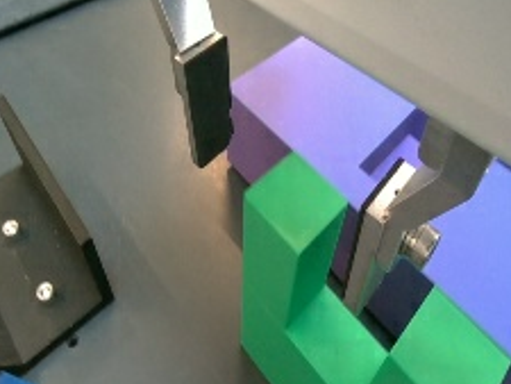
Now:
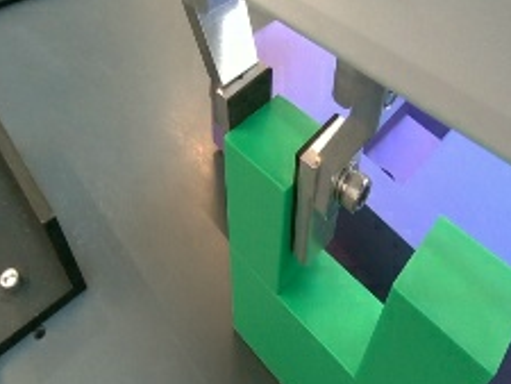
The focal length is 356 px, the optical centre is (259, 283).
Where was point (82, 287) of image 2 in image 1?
[110, 299]
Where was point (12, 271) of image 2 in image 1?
[47, 285]
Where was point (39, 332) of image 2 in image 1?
[72, 341]
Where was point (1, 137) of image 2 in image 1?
[37, 163]
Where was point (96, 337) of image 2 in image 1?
[124, 345]
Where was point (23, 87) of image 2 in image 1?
[47, 107]
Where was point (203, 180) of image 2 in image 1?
[218, 195]
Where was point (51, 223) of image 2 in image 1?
[86, 244]
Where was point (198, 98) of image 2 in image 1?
hidden
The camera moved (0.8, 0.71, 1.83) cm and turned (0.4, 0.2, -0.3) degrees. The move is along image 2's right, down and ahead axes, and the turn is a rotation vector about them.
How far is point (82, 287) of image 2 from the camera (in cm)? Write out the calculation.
Match in image 1: (110, 299)
Lens distortion: small
Corrected for the turn = (110, 299) rotated by (-0.4, -0.2, 0.3) degrees = (108, 301)
Shift in x = 108 - 82 = 26 px
Pixels from centre = 108 - 259 = -151 px
Depth = (focal length * move right - pixels from centre * move ahead) / shift = (356 * 0.8 - (-151) * 1.83) / 26 = (284.8 - (-276.33)) / 26 = 561.13 / 26 = 21.6 cm
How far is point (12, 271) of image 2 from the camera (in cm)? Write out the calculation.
Match in image 1: (47, 285)
Lens distortion: small
Corrected for the turn = (47, 285) rotated by (-0.4, -0.2, 0.3) degrees = (45, 286)
Shift in x = 45 - 12 = 33 px
Pixels from centre = 45 - 259 = -214 px
Depth = (focal length * move right - pixels from centre * move ahead) / shift = (356 * 0.8 - (-214) * 1.83) / 33 = (284.8 - (-391.62)) / 33 = 676.42 / 33 = 20.5 cm
